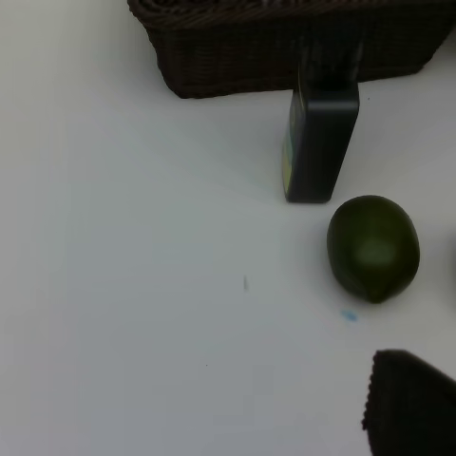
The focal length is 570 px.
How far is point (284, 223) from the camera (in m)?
0.437
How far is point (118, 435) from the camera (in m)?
0.351
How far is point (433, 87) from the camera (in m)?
0.513
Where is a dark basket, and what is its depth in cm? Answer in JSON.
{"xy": [218, 47], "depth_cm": 46.0}
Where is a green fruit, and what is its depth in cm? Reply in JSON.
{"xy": [372, 237], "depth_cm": 37.1}
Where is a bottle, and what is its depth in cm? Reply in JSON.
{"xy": [324, 113], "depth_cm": 36.9}
